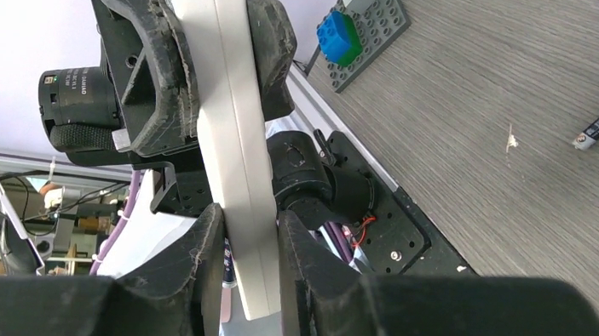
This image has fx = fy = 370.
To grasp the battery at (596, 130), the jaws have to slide right.
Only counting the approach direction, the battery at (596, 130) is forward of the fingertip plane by 4 inches.
